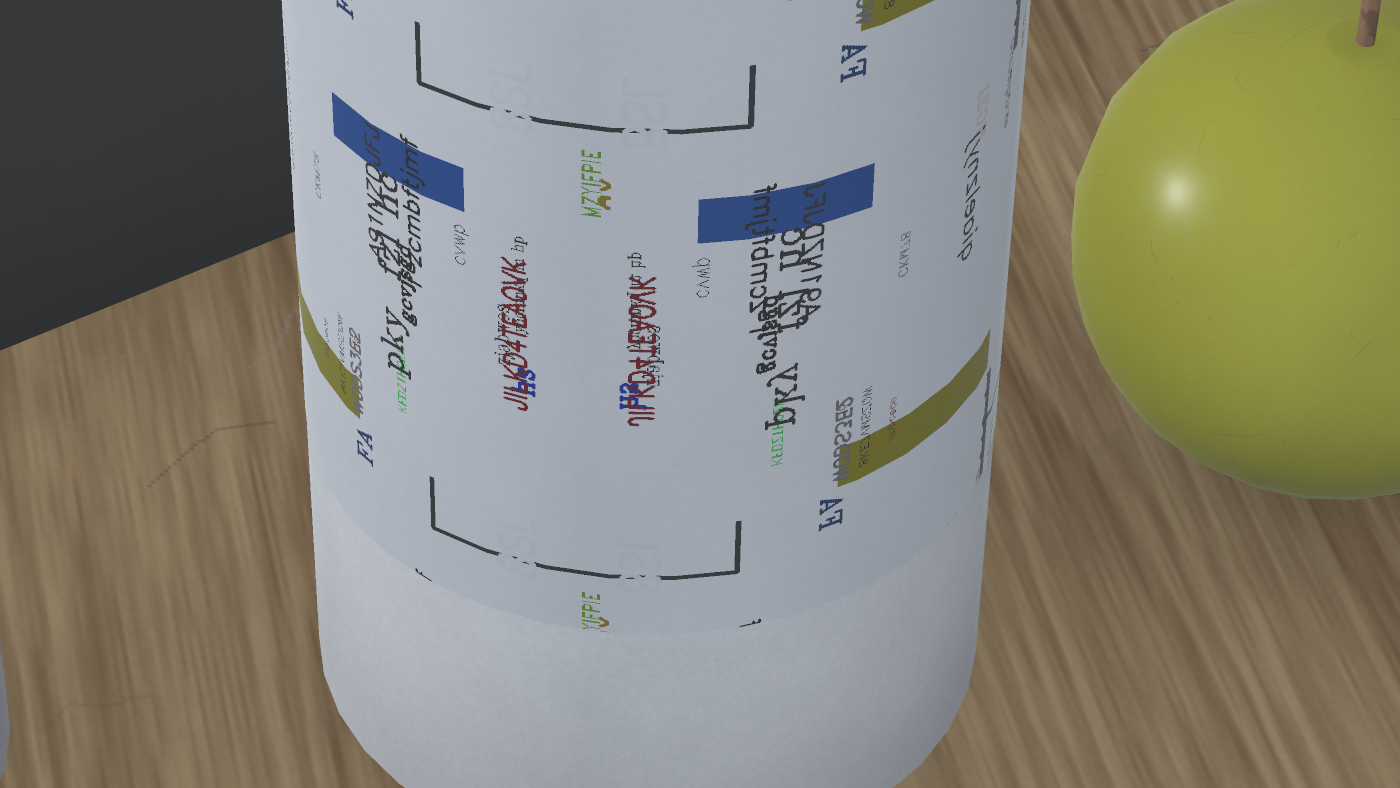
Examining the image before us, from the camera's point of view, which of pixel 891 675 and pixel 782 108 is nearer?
pixel 782 108

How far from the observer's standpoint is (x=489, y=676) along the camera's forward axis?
1.686 ft

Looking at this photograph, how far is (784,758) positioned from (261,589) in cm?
8.5

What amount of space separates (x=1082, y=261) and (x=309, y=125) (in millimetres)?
128

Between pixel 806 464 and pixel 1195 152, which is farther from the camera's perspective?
pixel 1195 152

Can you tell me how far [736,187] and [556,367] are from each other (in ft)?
0.11

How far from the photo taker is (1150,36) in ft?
2.19

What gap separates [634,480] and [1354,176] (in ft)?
0.37

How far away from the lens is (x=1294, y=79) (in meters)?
0.55

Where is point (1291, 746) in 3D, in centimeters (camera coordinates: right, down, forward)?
(7.7, 4.6, 54.7)

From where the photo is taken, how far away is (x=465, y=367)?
19.03 inches

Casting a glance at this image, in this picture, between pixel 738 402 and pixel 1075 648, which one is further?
pixel 1075 648

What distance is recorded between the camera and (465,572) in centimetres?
50.5

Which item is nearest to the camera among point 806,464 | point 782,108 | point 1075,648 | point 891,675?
point 782,108

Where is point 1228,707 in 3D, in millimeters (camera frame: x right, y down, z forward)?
(70, 41, 552)

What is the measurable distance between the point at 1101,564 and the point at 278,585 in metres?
0.11

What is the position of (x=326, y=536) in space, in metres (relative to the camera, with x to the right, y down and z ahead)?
(-0.047, 0.018, 0.531)

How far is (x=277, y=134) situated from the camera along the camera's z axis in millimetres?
613

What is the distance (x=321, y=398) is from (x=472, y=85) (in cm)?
7.0

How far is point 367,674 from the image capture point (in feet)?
1.75

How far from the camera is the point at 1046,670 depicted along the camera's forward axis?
0.56 metres

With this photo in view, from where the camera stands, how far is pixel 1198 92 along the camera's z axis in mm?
553

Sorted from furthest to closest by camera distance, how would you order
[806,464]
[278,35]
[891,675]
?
[278,35] → [891,675] → [806,464]
